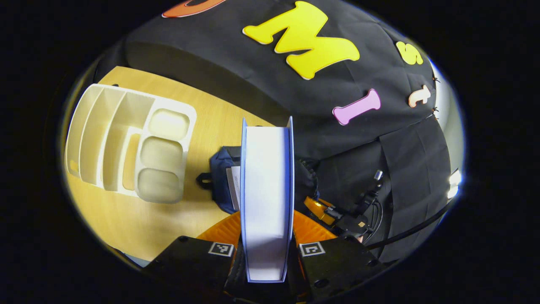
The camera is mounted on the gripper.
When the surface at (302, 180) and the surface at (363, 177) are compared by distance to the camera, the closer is the surface at (302, 180).
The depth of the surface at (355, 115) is 57.6 cm.
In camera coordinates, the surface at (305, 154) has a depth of 83.5 cm.
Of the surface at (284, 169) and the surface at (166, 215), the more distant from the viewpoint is the surface at (166, 215).
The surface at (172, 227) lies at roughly 24.1 cm from the camera.
